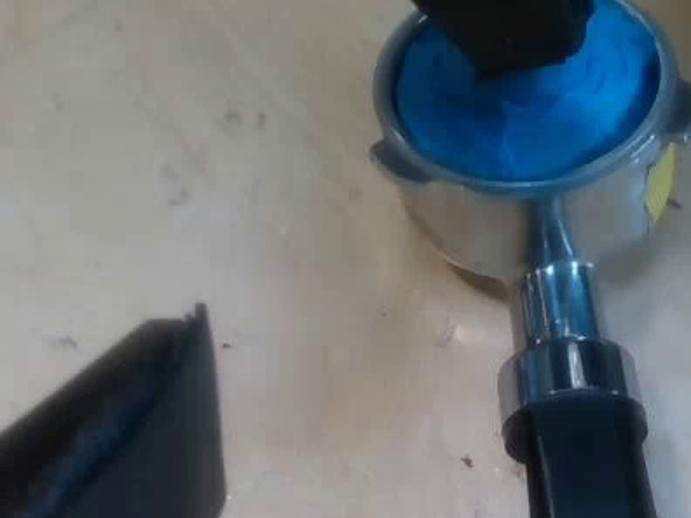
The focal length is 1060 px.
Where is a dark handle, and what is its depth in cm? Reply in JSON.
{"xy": [580, 442], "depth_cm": 18.3}
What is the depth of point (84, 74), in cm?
26.2
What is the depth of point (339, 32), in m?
0.269
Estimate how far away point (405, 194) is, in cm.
20.7
